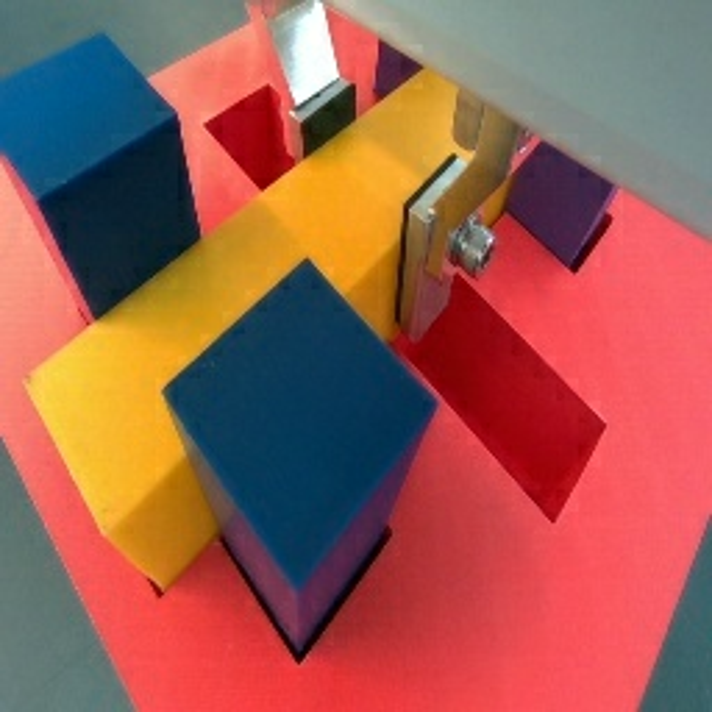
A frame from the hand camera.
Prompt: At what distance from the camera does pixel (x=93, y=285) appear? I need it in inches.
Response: 3.7 inches

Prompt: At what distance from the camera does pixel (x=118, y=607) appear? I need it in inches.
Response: 4.0 inches

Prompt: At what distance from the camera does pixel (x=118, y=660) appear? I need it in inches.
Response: 3.8 inches

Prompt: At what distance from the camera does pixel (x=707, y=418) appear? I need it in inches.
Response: 5.4 inches

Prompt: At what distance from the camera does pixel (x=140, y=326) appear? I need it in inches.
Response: 3.8 inches

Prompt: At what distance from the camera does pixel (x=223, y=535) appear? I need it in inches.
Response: 4.2 inches

